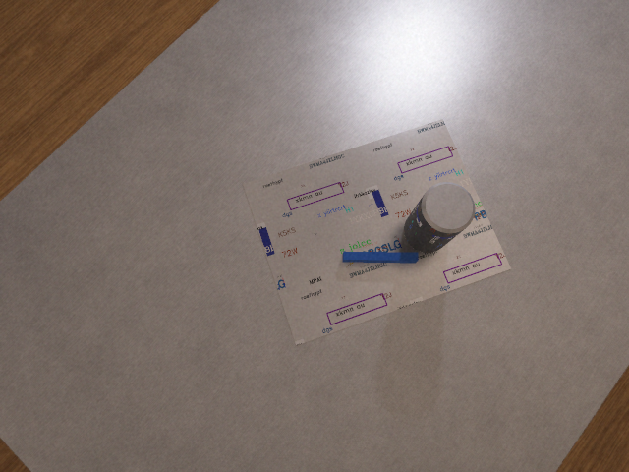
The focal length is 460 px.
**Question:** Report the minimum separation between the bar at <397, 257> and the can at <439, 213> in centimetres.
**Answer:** 0.7cm.

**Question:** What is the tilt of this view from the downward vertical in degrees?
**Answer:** 14 degrees.

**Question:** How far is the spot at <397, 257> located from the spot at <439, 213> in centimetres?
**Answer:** 11.3cm.

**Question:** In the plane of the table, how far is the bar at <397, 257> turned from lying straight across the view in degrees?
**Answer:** 1 degree.

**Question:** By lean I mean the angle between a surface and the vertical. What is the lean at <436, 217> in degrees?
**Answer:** 88 degrees.

